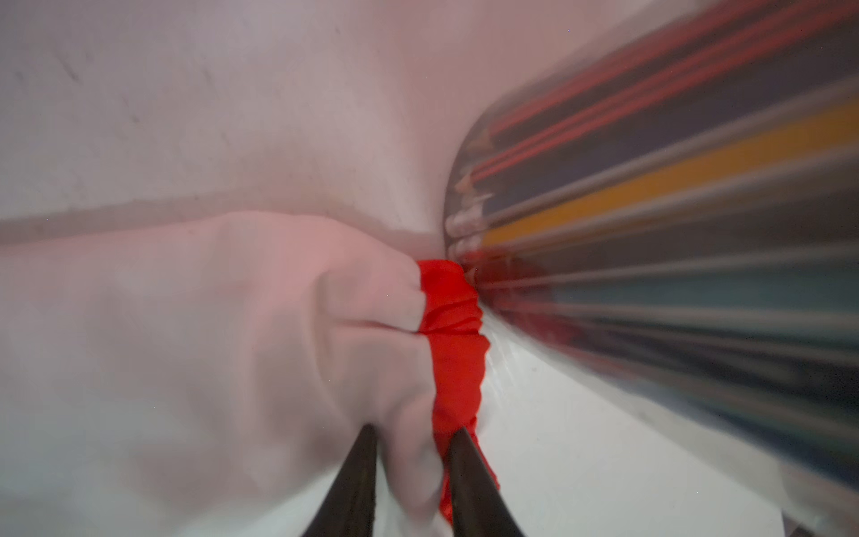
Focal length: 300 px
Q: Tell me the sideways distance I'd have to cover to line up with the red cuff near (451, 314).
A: Right 9 mm
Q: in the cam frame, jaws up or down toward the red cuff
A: Up
